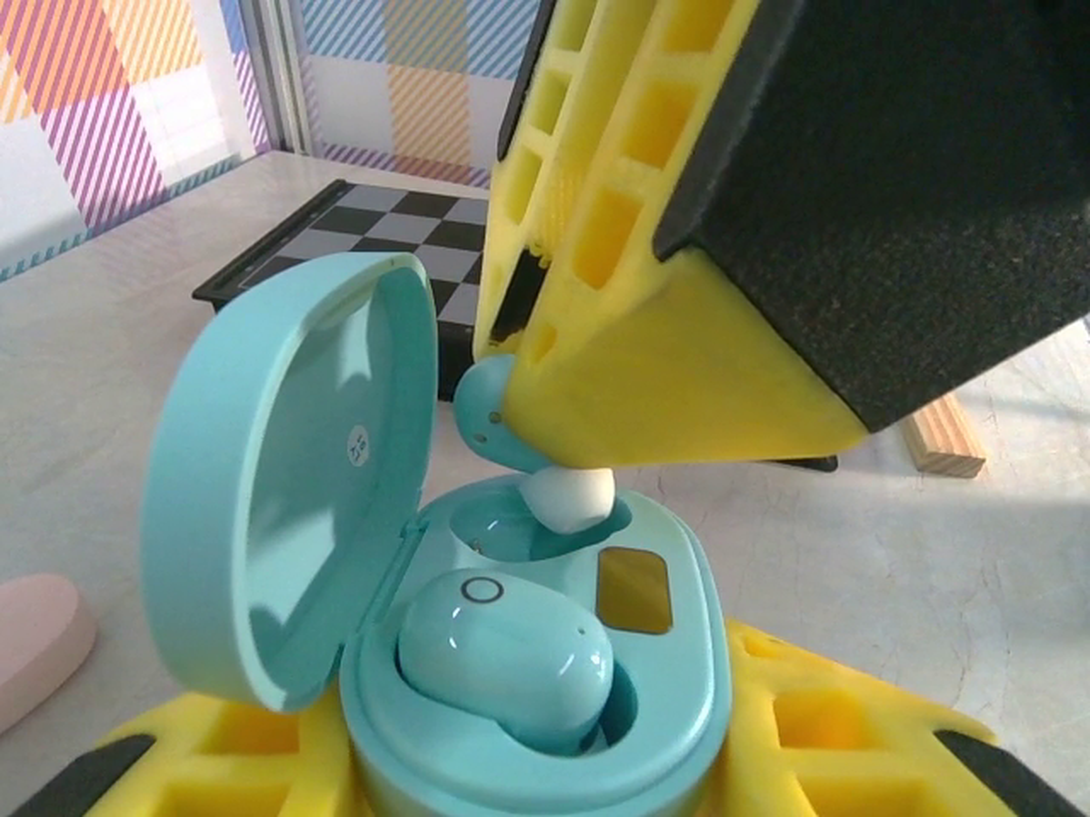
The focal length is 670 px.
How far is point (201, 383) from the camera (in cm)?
4.9
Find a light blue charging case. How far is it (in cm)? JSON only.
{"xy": [290, 548], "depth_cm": 7.2}
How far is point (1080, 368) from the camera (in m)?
0.422
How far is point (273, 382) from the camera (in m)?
0.050
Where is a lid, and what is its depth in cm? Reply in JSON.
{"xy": [290, 467], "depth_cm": 7.3}
